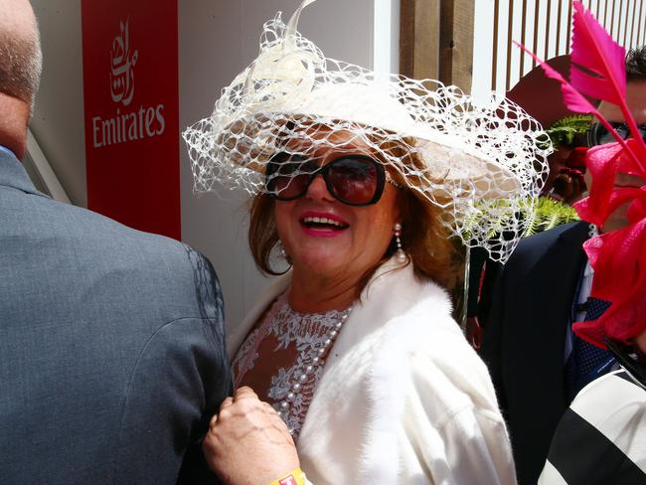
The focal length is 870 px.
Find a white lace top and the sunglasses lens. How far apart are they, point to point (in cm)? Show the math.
White lace top: pixel (305, 352), depth ≈ 98.1 cm
Sunglasses lens: pixel (355, 180), depth ≈ 96.8 cm
Difference across the image ≈ 20.0 cm
Depth difference = 98.1 - 96.8 = 1.3 cm
Straight-line distance = sqrt(difference across the image^2 + depth difference^2) = sqrt(20.0^2 + 1.3^2) = 20.0 cm
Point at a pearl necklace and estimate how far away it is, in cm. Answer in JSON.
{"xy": [310, 367], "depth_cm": 96.1}
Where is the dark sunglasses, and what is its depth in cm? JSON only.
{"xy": [334, 174], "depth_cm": 96.7}
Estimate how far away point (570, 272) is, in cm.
112.2
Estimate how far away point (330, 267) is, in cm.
98.7
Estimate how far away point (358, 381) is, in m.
0.884
